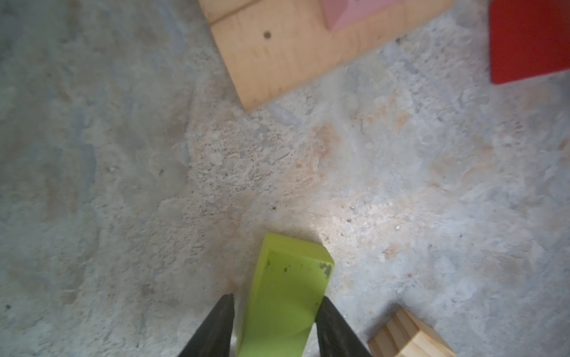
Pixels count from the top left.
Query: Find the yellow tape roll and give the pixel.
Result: There isn't a yellow tape roll in this view.
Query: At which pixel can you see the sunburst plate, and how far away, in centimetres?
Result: I can't find the sunburst plate in this picture.
